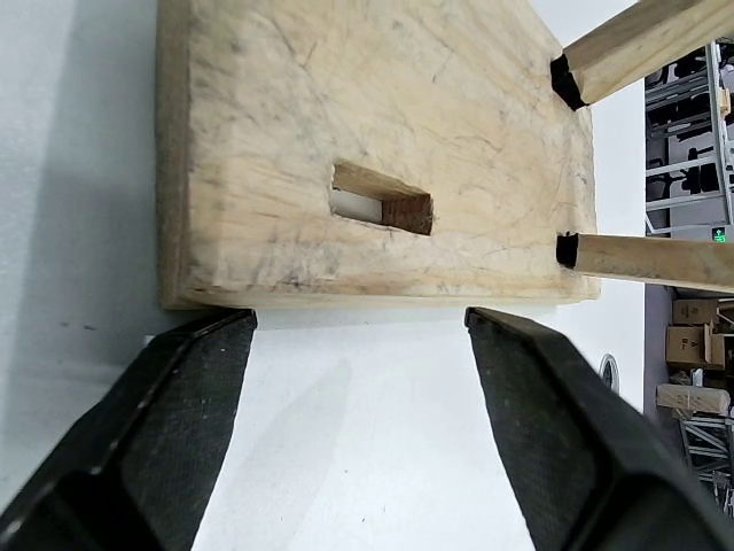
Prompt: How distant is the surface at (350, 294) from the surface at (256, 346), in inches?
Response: 1.2 inches

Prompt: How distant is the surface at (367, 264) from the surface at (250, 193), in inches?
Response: 1.2 inches

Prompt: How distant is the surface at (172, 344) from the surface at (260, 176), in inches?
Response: 1.4 inches

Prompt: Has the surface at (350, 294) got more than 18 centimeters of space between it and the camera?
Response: no

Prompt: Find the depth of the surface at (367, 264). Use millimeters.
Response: 84 millimeters

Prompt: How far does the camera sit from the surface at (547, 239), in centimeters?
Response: 15.8 centimeters

